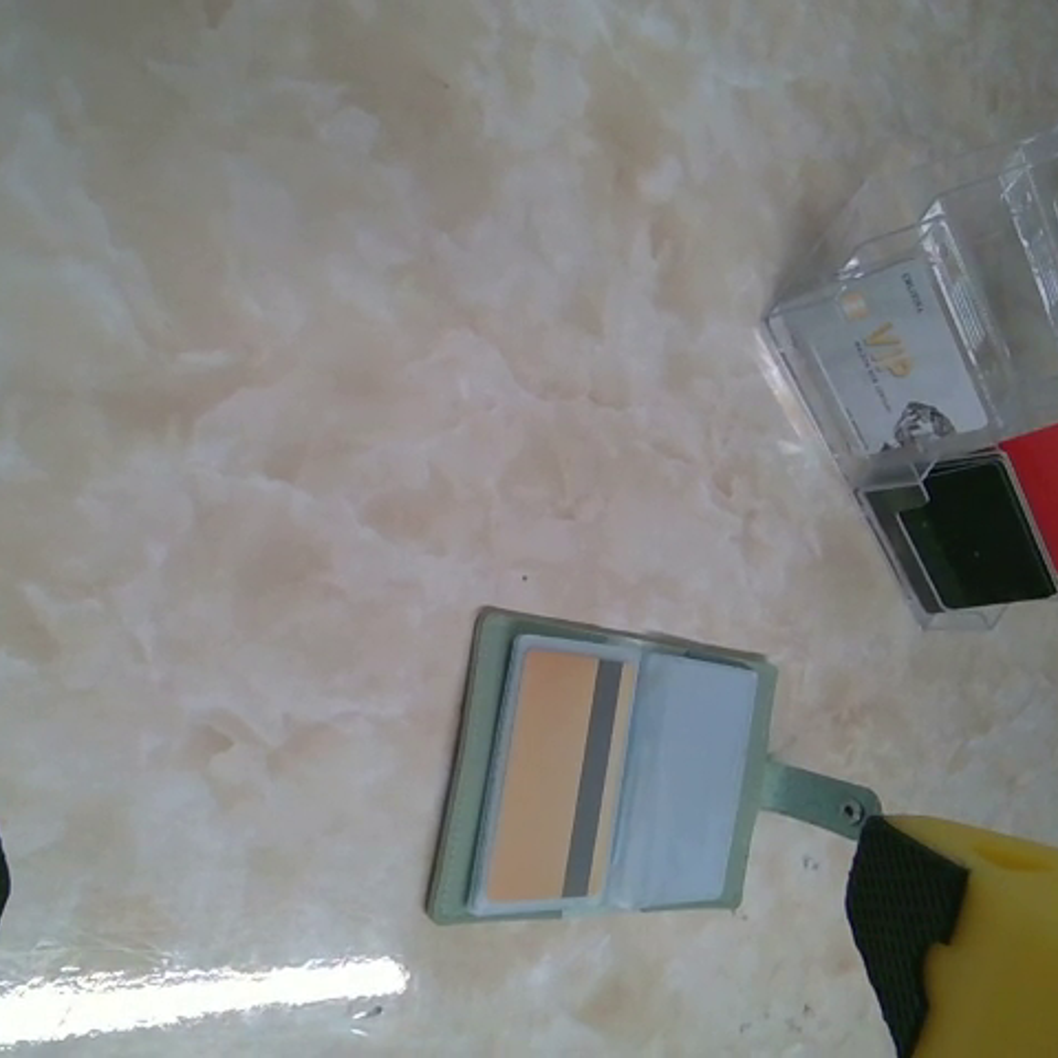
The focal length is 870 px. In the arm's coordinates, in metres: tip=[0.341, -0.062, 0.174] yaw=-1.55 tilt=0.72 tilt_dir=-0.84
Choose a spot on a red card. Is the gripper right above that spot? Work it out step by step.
Red card: at (1048, 463)
Going straight down, the gripper lands at: (87, 660)
Error right in the picture ≈ 0.384 m
Error up in the picture ≈ 0.065 m
Picture right, in the arm's axes = (cos(yaw), sin(yaw)) = (cos(-1.55), sin(-1.55)) = (0.021, -1.000)
Picture up, in the arm's axes = (-sin(yaw), cos(yaw)) = (1.000, 0.021)
Move = error right × picture right + error up × picture up = 0.384 × (0.021, -1.000) + 0.065 × (1.000, 0.021) = (0.073, -0.383) m
New position = tip + move = (0.341, -0.062) + (0.073, -0.383) = (0.414, -0.445) m
Length of the move = √(0.073² + (-0.383)²) = 0.390 m
Lined up (within 0.02 m)? 0.390 ≥ 0.02, so no
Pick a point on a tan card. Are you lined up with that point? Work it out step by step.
Tan card: at (563, 748)
Going straight down, the gripper lands at: (87, 660)
Error right in the picture ≈ 0.158 m
Error up in the picture ≈ -0.041 m
Picture right, in the arm's axes = (cos(yaw), sin(yaw)) = (cos(-1.55), sin(-1.55)) = (0.021, -1.000)
Picture up, in the arm's axes = (-sin(yaw), cos(yaw)) = (1.000, 0.021)
Move = error right × picture right + error up × picture up = 0.158 × (0.021, -1.000) + (-0.041) × (1.000, 0.021) = (-0.038, -0.159) m
New position = tip + move = (0.341, -0.062) + (-0.038, -0.159) = (0.303, -0.221) m
Length of the move = √((-0.038)² + (-0.159)²) = 0.163 m
Lined up (within 0.02 m)? 0.163 ≥ 0.02, so no
